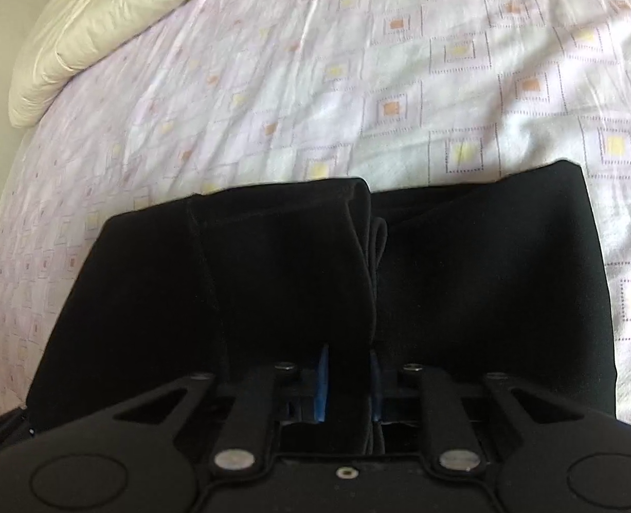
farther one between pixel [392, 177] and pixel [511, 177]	Pixel [392, 177].
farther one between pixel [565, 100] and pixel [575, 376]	Pixel [565, 100].
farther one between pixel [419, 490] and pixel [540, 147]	Pixel [540, 147].
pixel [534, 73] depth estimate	19 cm.
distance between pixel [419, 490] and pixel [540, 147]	19 cm.
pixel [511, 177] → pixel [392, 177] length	7 cm.
